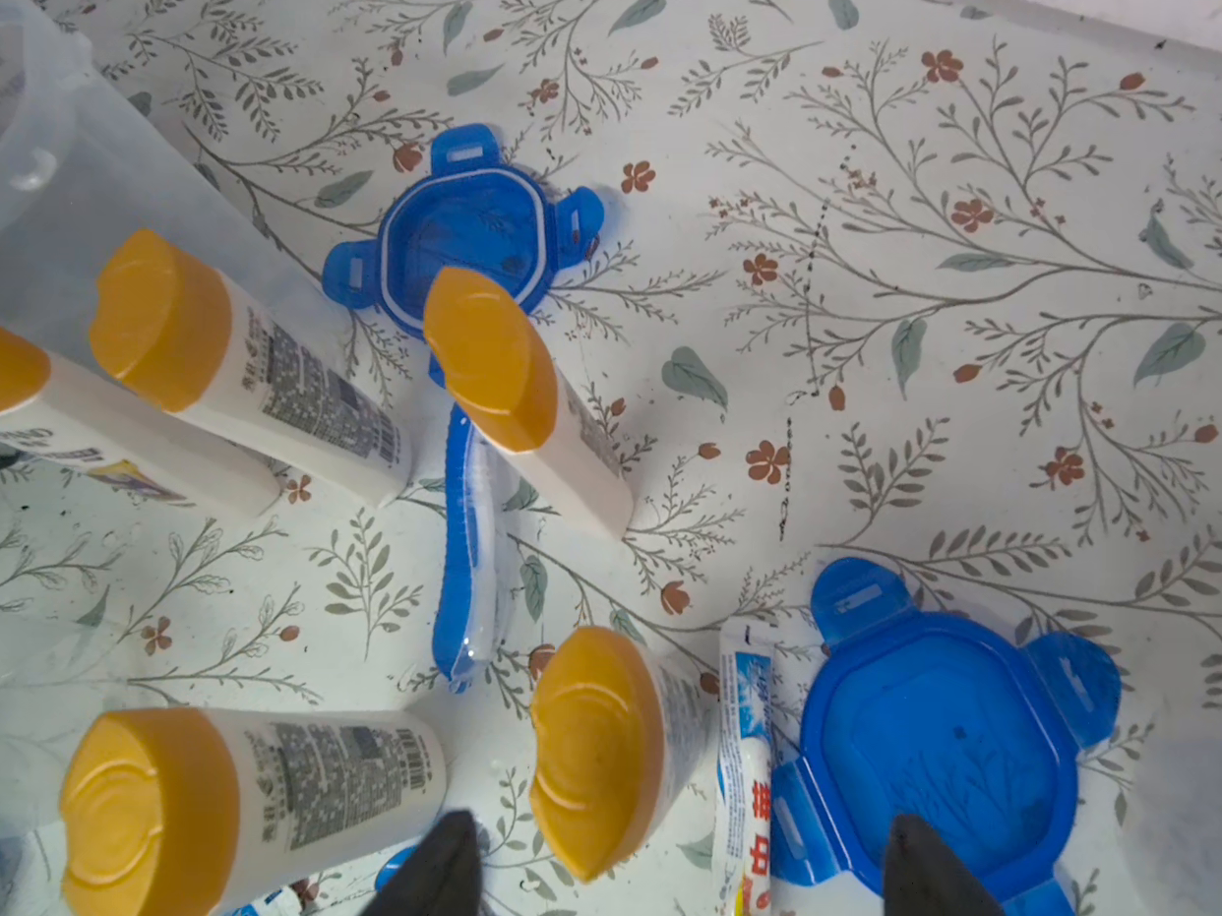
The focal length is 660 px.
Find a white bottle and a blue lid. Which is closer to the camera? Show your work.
White bottle: at (193, 345), depth ~ 17.1 cm
Blue lid: at (947, 726), depth ~ 21.6 cm
Compare the depths: 17.1 < 21.6
Answer: white bottle
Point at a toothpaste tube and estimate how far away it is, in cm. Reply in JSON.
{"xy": [744, 813], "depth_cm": 20.9}
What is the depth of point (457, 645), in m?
0.237
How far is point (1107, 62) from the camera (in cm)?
29.3
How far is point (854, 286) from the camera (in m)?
0.276
